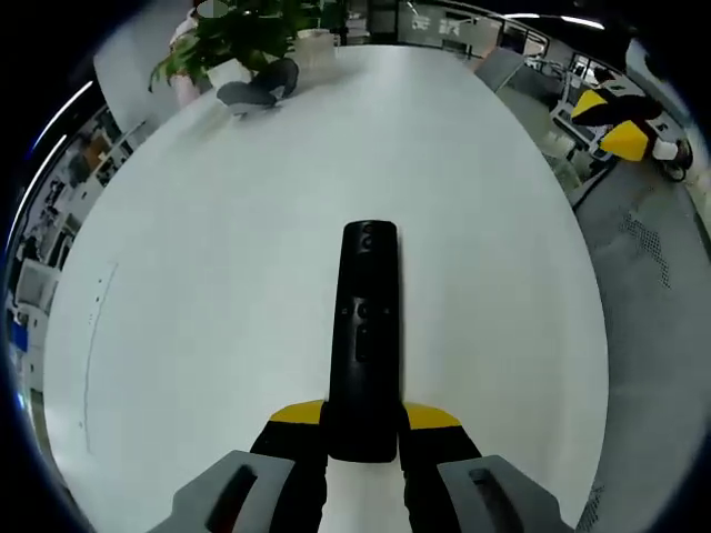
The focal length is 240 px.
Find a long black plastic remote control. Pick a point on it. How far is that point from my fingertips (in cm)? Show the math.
Where the fingertips would meet: pixel (363, 376), depth ~ 12.4 cm
Long black plastic remote control: pixel (359, 419), depth ~ 9.9 cm
Ahead = object depth - fingertip depth = 9.9 - 12.4 = -2.5 cm
Right of the fingertips ~ -0.1 cm
Down from the fingertips ~ 1.3 cm
Distance = sqrt(ahead**2 + right**2 + down**2) = sqrt((-2.5)**2 + (-0.1)**2 + 1.3**2) = 2.8 cm
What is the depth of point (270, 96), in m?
0.27
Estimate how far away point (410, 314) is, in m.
0.14
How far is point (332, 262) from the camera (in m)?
0.16
